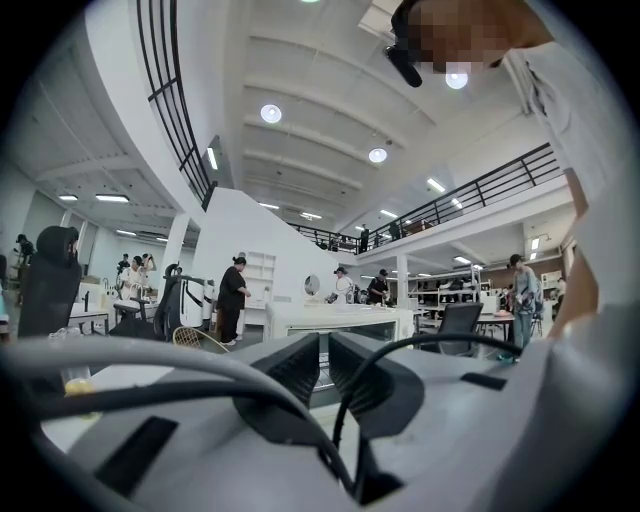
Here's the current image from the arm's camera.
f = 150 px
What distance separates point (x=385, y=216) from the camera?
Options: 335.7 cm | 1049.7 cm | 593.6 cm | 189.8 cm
593.6 cm
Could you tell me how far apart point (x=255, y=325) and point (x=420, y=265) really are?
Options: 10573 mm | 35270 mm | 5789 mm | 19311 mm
5789 mm
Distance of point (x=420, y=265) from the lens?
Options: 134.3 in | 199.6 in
199.6 in
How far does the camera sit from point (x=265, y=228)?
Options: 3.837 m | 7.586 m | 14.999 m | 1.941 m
3.837 m
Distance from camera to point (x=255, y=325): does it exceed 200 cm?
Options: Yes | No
Yes
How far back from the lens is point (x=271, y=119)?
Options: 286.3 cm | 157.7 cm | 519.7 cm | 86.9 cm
286.3 cm
